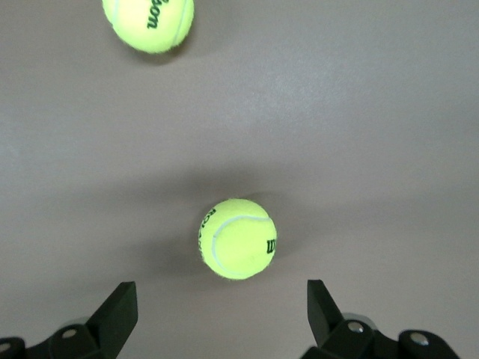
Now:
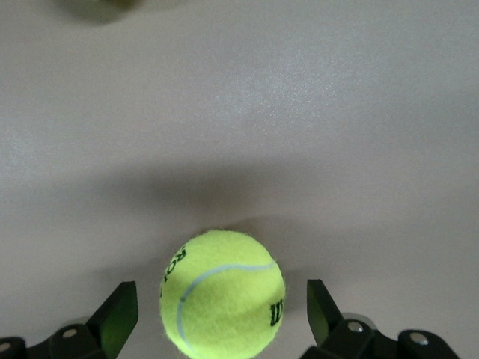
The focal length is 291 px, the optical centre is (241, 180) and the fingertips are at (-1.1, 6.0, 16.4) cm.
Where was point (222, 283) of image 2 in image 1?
[238, 226]
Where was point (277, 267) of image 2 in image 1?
[271, 220]
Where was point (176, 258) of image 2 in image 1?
[209, 214]
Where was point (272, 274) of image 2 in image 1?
[268, 223]
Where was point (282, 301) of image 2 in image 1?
[274, 240]
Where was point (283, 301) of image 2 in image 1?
[275, 240]
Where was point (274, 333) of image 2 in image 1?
[269, 259]
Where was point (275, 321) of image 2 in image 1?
[270, 251]
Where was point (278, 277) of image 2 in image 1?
[272, 225]
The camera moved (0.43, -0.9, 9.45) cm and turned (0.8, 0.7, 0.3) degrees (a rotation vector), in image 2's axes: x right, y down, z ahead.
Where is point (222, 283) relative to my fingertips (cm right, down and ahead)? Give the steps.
Match in image 1: (238, 226)
Lens distortion: small
With the camera's turn undone = (238, 226) rotated by (-0.8, -0.7, -0.3) degrees = (235, 230)
Disparity in y = 230 - 283 = -53 px
Pixels from centre = 230 - 180 = 50 px
Depth = (focal length * move down - pixels from centre * move ahead) / disparity = (291 * (-0.9) - 50 * 9.45) / (-53) = (-261.9 - 472.5) / (-53) = -734.4 / (-53) = 13.9 cm
Right of the camera = (x - centre x) * depth / focal length = (222 - 241) * 13.9 / 291 = -0.9 cm
Down from the camera = (y - centre y) * depth / focal length = (283 - 180) * 13.9 / 291 = 4.9 cm
Offset = (right, down, depth) - fingertips = (-0.9, 4.9, 13.9) - (-1.1, 6.0, 16.4) = (0.2, -1.1, -2.5) cm
Between the fingers? maybe
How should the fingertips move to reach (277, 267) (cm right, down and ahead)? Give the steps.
Match in image 1: (271, 220)
Lens distortion: small
With the camera's turn undone = (271, 220) rotated by (-0.8, -0.7, -0.3) degrees = (268, 224)
Disparity in y = 224 - 267 = -43 px
Pixels from centre = 224 - 180 = 44 px
Depth = (focal length * move down - pixels from centre * move ahead) / disparity = (291 * (-0.9) - 44 * 9.45) / (-43) = (-261.9 - 415.8) / (-43) = -677.7 / (-43) = 15.8 cm
Right of the camera = (x - centre x) * depth / focal length = (277 - 241) * 15.8 / 291 = 2.0 cm
Down from the camera = (y - centre y) * depth / focal length = (267 - 180) * 15.8 / 291 = 4.7 cm
Offset = (right, down, depth) - fingertips = (2.0, 4.7, 15.8) - (-1.1, 6.0, 16.4) = (3.1, -1.3, -0.6) cm
Between the fingers? maybe
